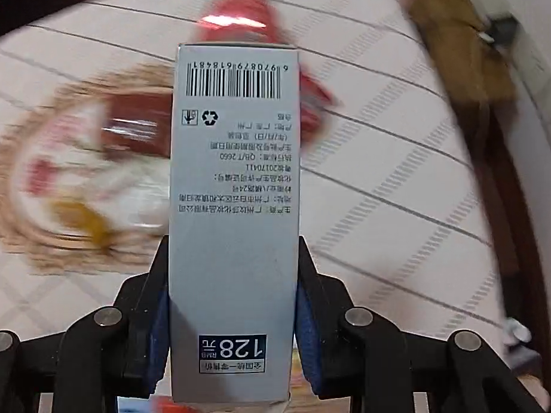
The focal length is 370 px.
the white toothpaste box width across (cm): 3.4
